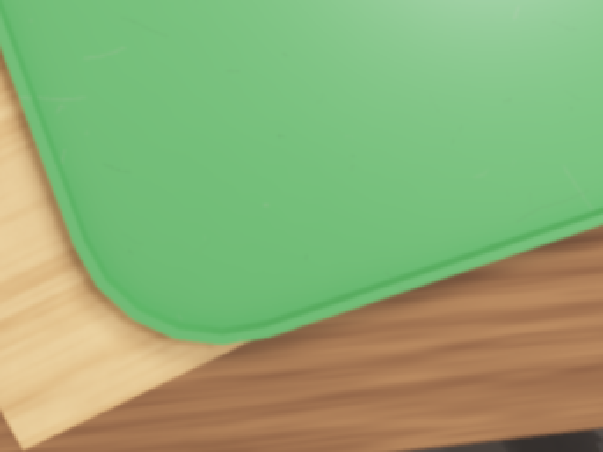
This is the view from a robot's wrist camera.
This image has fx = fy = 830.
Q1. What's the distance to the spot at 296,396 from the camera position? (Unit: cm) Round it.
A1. 37

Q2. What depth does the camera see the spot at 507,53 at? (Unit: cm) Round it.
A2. 34

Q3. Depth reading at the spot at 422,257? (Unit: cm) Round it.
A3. 36

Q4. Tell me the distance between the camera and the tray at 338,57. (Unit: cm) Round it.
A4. 34

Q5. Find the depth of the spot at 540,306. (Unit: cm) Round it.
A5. 37

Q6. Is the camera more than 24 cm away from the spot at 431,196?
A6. yes

